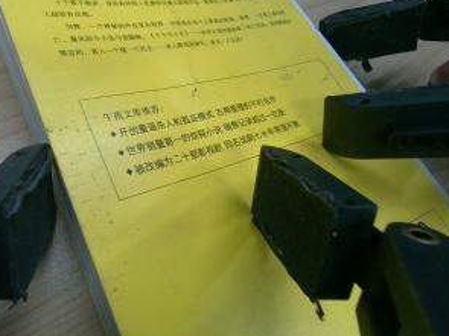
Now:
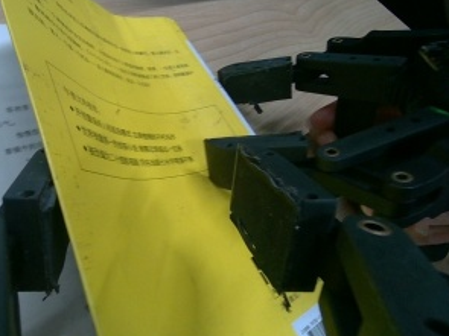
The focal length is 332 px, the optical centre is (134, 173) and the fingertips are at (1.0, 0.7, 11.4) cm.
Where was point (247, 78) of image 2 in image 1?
[358, 27]
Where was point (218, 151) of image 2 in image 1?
[347, 109]
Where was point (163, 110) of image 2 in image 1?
[260, 68]
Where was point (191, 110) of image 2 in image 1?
[294, 64]
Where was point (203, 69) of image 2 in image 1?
[302, 16]
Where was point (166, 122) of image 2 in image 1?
[263, 82]
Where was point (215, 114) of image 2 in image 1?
[327, 68]
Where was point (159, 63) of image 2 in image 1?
[252, 10]
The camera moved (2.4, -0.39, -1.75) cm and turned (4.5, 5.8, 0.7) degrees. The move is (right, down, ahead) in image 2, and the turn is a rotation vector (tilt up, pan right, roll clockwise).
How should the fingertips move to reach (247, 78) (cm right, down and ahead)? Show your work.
In image 1: (358, 27)
Lens distortion: small
With the camera's turn undone = (358, 27) rotated by (-4.5, -5.8, -0.7) degrees = (305, 62)
Disparity in x = 305 - 247 = 58 px
Pixels from centre = 305 - 134 = 171 px
Depth = (focal length * move right - pixels from centre * move ahead) / disparity = (332 * 2.4 - 171 * (-1.75)) / 58 = (796.8 - (-299.25)) / 58 = 1096.05 / 58 = 18.9 cm
Right of the camera = (x - centre x) * depth / focal length = (247 - 134) * 18.9 / 332 = 6.4 cm
Down from the camera = (y - centre y) * depth / focal length = (78 - 173) * 18.9 / 332 = -5.4 cm
Offset = (right, down, depth) - fingertips = (6.4, -5.4, 18.9) - (1.0, 0.7, 11.4) = (5.4, -6.1, 7.5) cm
Between the fingers? no
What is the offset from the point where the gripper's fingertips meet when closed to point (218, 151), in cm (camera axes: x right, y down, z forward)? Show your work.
In image 1: (347, 109)
Lens distortion: small
With the camera's turn undone = (347, 109) rotated by (-4.5, -5.8, -0.7) degrees = (300, 136)
Disparity in x = 300 - 218 = 82 px
Pixels from centre = 300 - 134 = 166 px
Depth = (focal length * move right - pixels from centre * move ahead) / disparity = (332 * 2.4 - 166 * (-1.75)) / 82 = (796.8 - (-290.5)) / 82 = 1087.3 / 82 = 13.3 cm
Right of the camera = (x - centre x) * depth / focal length = (218 - 134) * 13.3 / 332 = 3.4 cm
Down from the camera = (y - centre y) * depth / focal length = (151 - 173) * 13.3 / 332 = -0.9 cm
Offset = (right, down, depth) - fingertips = (3.4, -0.9, 13.3) - (1.0, 0.7, 11.4) = (2.4, -1.6, 1.9) cm
Between the fingers? no
